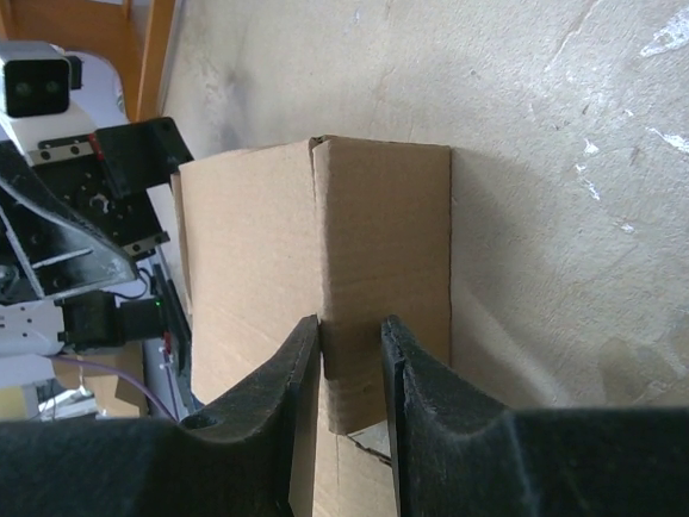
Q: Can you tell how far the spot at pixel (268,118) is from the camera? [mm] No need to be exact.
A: Roughly 303 mm from the viewpoint.
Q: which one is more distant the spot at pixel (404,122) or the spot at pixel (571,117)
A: Farther: the spot at pixel (404,122)
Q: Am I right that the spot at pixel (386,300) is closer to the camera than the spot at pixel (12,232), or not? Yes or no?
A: Yes
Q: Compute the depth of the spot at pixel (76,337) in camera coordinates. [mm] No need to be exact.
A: The camera is 616 mm from the spot at pixel (76,337).
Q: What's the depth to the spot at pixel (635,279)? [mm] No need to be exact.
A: 109 mm from the camera.
